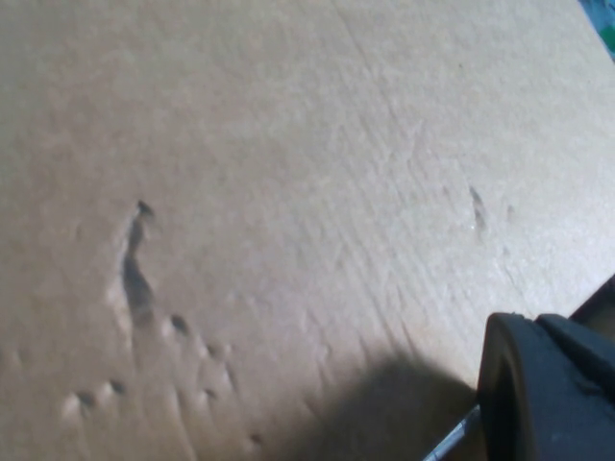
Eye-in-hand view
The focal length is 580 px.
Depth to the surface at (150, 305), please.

approximately 8.3 cm

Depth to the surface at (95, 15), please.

approximately 9.6 cm

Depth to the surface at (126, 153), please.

approximately 9.0 cm

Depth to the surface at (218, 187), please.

approximately 9.8 cm

